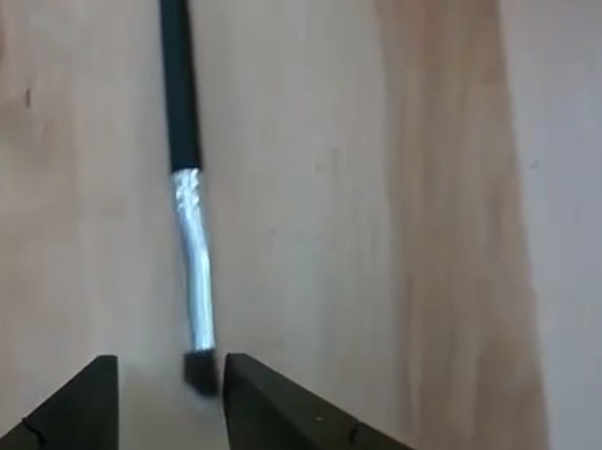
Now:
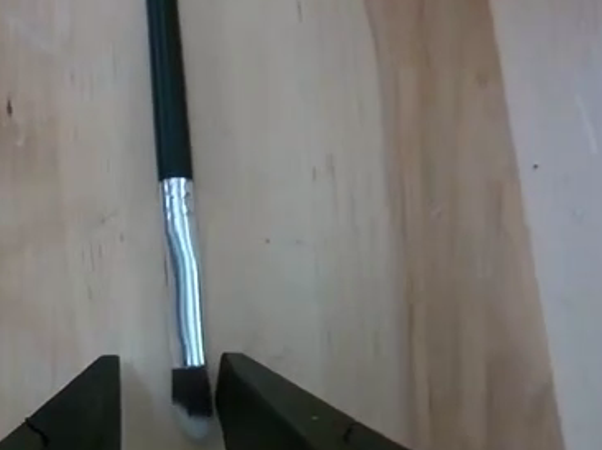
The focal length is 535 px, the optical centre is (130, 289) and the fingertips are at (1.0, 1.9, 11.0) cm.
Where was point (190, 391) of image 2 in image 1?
[199, 373]
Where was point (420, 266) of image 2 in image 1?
[418, 261]
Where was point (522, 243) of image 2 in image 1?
[518, 243]
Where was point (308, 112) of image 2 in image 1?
[315, 108]
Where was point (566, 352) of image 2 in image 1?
[556, 351]
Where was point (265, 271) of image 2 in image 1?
[271, 261]
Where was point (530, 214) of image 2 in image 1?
[527, 213]
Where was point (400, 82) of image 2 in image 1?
[406, 80]
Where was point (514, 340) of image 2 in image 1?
[506, 337]
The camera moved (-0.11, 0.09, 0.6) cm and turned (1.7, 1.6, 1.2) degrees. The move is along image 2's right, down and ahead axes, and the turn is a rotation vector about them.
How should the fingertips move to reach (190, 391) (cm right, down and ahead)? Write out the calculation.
In image 1: (199, 373)
Lens distortion: small
Corrected for the turn = (199, 373) rotated by (-1.7, -1.6, -1.2) degrees = (186, 388)
Shift in x = 186 − 190 = -4 px, too small to triangulate
Estimated depth ≈ 10.7 cm
Right of the camera = (x − centre x) × depth / focal length = (190 − 130) × 10.7 / 535 = 1.2 cm
Down from the camera = (y − centre y) × depth / focal length = (391 − 289) × 10.7 / 535 = 2.0 cm
Offset = (right, down, depth) − fingertips = (1.2, 2.0, 10.7) − (1.0, 1.9, 11.0) = (0.2, 0.1, -0.3) cm
Between the fingers? yes
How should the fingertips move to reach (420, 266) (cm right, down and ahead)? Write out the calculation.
In image 1: (418, 261)
Lens distortion: small
Corrected for the turn = (418, 261) rotated by (-1.7, -1.6, -1.2) degrees = (398, 271)
Shift in x = 398 − 420 = -22 px
Pixels from centre = 398 − 130 = 268 px
Depth = (focal length × move right − pixels from centre × move ahead) / shift = (535 × (-0.11) − 268 × 0.6) / (-22) = (-58.85 − 160.8) / (-22) = -219.65 / (-22) = 10.0 cm
Right of the camera = (x − centre x) × depth / focal length = (420 − 130) × 10.0 / 535 = 5.4 cm
Down from the camera = (y − centre y) × depth / focal length = (266 − 289) × 10.0 / 535 = -0.4 cm
Offset = (right, down, depth) − fingertips = (5.4, -0.4, 10.0) − (1.0, 1.9, 11.0) = (4.4, -2.3, -1.0) cm
Between the fingers? no
